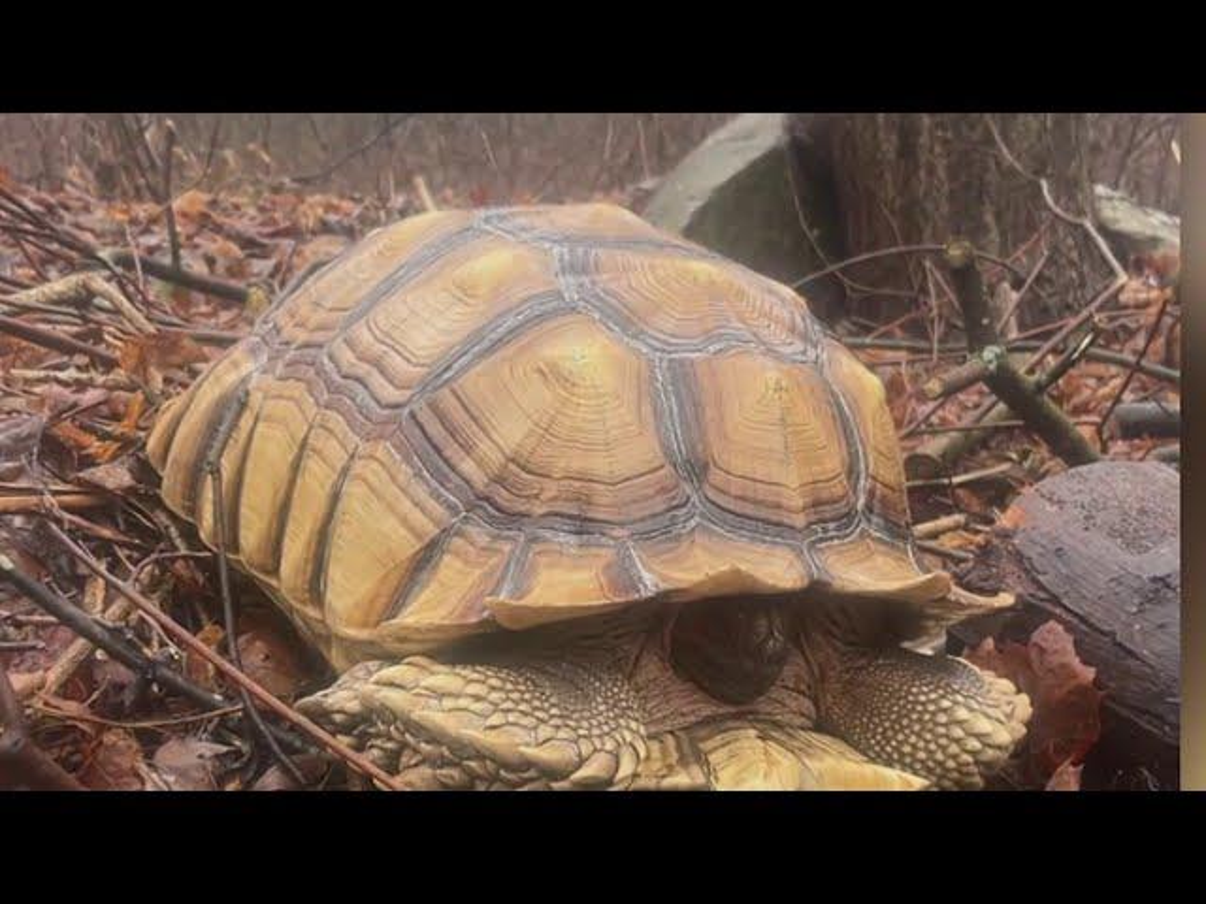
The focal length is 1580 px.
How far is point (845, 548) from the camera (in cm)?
79.9
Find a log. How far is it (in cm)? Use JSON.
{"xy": [1099, 601], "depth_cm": 83.5}
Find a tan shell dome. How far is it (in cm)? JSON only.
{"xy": [539, 437], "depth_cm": 79.4}
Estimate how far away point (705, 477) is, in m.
0.789
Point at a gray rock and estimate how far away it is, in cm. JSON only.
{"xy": [756, 200], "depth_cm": 160.2}
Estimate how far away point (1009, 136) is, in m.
1.193
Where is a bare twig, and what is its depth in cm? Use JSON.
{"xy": [223, 665], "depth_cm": 73.8}
